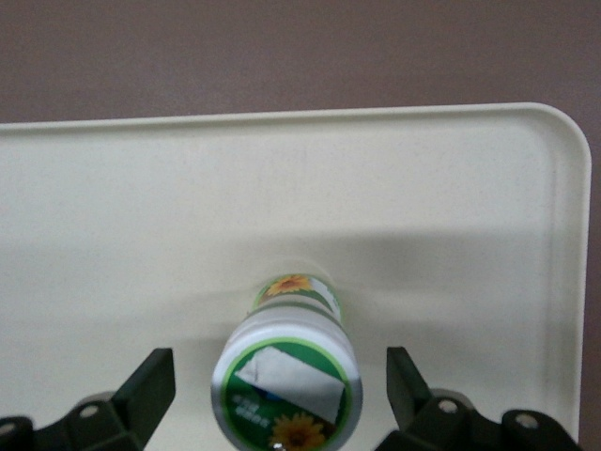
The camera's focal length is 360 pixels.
[INFO] the green gum located at 289,381 distance (gripper tips): 2.9 centimeters.
